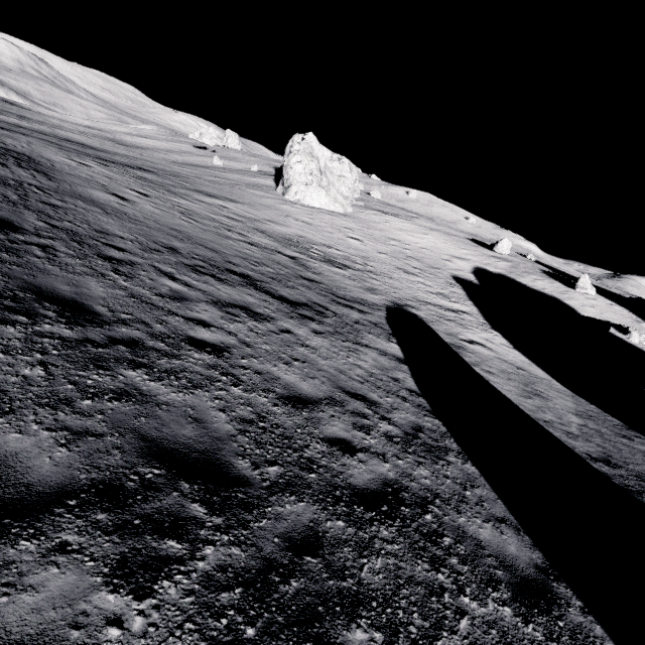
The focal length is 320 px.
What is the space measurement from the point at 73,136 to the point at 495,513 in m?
60.7

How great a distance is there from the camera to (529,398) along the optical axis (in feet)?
40.2

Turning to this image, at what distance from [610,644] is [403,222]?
3978cm

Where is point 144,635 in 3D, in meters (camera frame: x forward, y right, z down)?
(2.21, -1.22, 2.15)

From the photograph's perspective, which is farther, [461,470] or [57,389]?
[461,470]

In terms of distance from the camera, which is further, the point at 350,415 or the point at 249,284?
the point at 249,284

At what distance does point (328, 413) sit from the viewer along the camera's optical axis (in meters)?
6.01

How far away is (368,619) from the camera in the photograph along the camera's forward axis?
9.64 feet

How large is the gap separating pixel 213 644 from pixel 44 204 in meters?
12.3

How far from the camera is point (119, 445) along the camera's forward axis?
3.49 meters

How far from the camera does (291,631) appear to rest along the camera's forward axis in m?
2.60

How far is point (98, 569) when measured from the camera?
243 cm

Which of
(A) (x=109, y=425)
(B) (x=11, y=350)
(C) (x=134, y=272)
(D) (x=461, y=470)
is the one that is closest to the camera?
(A) (x=109, y=425)

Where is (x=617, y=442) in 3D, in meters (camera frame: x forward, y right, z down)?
(11.08, 10.13, 4.14)

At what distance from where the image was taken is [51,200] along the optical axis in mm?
10500

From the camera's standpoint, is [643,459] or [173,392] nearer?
[173,392]

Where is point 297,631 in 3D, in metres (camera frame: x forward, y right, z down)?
(2.62, -0.20, 2.50)

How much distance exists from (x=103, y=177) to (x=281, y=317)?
1495 centimetres

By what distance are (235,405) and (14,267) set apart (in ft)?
16.1

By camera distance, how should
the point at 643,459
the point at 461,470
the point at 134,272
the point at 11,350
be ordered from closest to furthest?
the point at 11,350, the point at 461,470, the point at 134,272, the point at 643,459

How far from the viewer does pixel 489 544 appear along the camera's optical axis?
452 centimetres

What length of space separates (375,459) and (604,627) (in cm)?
328

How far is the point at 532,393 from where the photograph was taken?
42.3 feet
